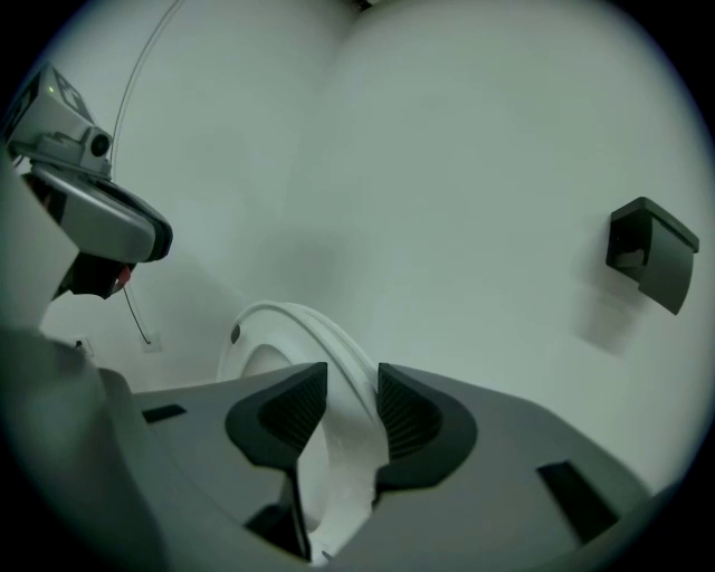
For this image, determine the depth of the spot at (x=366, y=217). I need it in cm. 44.2 cm
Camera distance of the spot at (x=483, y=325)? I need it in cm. 28.0 cm
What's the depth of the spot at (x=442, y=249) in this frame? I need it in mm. 326 mm
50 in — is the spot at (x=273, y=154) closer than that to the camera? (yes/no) yes
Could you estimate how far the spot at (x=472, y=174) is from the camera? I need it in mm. 270 mm
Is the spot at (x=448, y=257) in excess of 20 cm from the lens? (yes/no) yes
